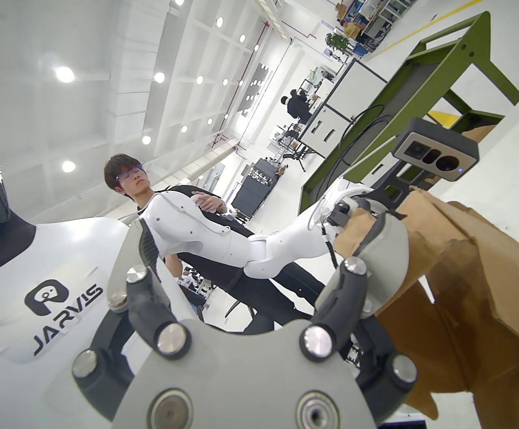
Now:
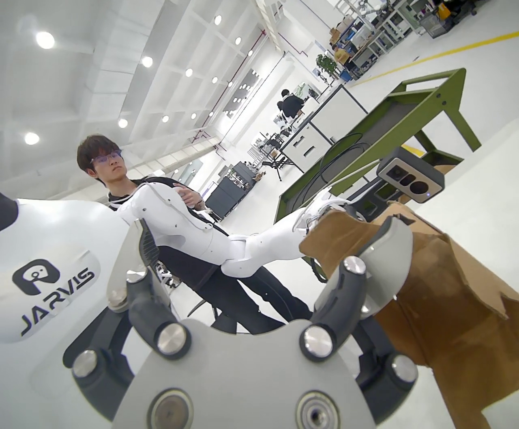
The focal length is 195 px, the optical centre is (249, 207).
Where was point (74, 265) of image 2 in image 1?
[82, 282]
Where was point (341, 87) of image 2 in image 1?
[354, 61]
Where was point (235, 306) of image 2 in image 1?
[270, 304]
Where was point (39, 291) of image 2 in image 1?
[49, 311]
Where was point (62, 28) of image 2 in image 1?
[78, 60]
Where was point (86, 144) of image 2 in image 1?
[109, 164]
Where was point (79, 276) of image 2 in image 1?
[88, 293]
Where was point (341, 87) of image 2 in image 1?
[355, 61]
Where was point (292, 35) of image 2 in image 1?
[297, 20]
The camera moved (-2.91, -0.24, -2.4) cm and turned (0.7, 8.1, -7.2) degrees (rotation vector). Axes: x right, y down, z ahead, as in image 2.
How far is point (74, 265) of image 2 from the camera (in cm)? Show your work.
In image 1: (82, 282)
Lens distortion: small
With the camera's turn undone = (82, 282) rotated by (-0.7, -8.1, 7.2) degrees = (16, 270)
Parallax in x = 16 - 74 = -58 px
Pixels from centre = 16 - 249 = -233 px
Depth = (focal length * move right - pixels from centre * move ahead) / parallax = (195 * (-2.91) - (-233) * (-2.4)) / (-58) = (-567.45 - 559.2) / (-58) = -1126.65 / (-58) = 19.4 cm
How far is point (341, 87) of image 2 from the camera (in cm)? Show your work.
In image 1: (355, 61)
Lens distortion: too large to triangulate
Depth ~ 158.3 cm
